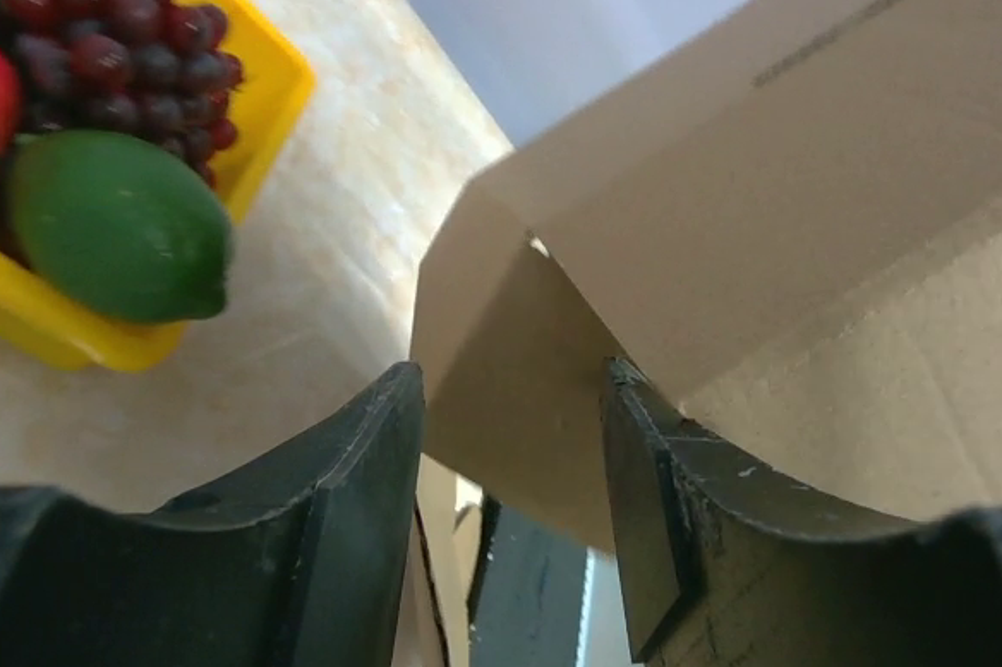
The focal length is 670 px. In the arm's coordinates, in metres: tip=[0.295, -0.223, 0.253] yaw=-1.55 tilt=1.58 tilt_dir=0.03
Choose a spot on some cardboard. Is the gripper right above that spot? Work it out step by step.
Cardboard: at (795, 218)
Spot straight below the gripper: (61, 584)
Gap right in the picture: about 0.019 m
Gap up in the picture: about 0.024 m
Picture right, in the arm's axes = (cos(yaw), sin(yaw)) = (cos(-1.55), sin(-1.55)) = (0.021, -1.000)
Picture up, in the arm's axes = (-sin(yaw), cos(yaw)) = (1.000, 0.021)
Move = gap right * picture right + gap up * picture up = 0.019 * (0.021, -1.000) + 0.024 * (1.000, 0.021) = (0.024, -0.018) m
Target = tip + move = (0.295, -0.223) + (0.024, -0.018) = (0.319, -0.241) m
Distance to move = sqrt(0.024^2 + (-0.018)^2) = 0.030 m
Lined up (within 0.02 m)? 0.030 >= 0.02, so no
